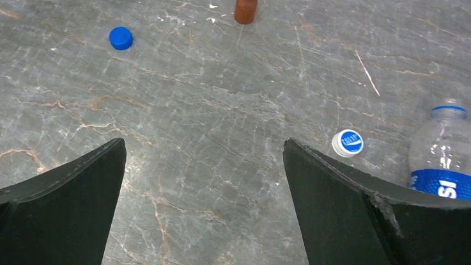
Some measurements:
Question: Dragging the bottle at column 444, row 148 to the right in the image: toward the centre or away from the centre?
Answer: Away from the centre.

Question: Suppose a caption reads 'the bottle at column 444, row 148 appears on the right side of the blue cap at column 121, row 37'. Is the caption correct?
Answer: Yes.

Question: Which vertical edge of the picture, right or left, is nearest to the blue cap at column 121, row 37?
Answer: Left.

